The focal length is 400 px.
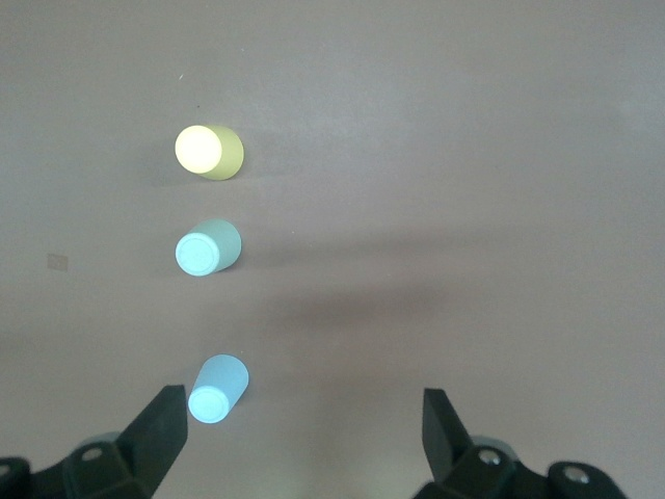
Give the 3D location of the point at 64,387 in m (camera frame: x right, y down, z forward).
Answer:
(-0.428, 0.216, 0.631)

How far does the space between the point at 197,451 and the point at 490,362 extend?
19.40 inches

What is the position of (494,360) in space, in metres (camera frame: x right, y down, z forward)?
(0.247, 0.170, 0.623)

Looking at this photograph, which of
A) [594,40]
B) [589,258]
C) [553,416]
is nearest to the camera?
[594,40]

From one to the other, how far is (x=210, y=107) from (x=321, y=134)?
0.158m

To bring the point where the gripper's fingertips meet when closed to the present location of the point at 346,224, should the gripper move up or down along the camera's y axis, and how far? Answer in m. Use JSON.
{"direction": "up", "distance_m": 0.099}

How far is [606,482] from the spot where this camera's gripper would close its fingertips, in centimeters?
10.2

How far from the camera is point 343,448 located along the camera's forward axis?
65.1 cm

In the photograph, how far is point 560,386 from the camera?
0.631 metres

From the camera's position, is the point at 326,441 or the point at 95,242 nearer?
the point at 95,242

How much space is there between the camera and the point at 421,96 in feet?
1.806

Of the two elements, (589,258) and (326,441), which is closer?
(589,258)

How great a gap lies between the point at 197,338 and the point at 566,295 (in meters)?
0.565

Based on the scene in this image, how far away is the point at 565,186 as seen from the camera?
1.880 feet

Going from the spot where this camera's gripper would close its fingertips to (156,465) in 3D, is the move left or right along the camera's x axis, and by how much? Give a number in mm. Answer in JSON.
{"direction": "left", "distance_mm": 45}

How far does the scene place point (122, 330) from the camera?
613 millimetres

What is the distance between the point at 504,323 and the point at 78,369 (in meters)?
0.666

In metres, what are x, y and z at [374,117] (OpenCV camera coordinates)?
(0.055, -0.184, 0.556)

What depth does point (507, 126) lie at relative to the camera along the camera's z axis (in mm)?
557

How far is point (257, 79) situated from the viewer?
546 millimetres

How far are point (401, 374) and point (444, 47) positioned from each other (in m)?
0.478

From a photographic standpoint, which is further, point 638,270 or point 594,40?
point 638,270

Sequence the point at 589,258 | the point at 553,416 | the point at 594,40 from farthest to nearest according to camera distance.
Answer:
the point at 553,416 > the point at 589,258 > the point at 594,40

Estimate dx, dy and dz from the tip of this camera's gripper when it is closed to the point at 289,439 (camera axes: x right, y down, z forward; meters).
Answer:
(-0.063, 0.245, 0.484)

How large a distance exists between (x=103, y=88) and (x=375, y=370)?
0.565 meters

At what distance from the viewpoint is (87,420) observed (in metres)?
0.642

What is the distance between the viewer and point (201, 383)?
557 millimetres
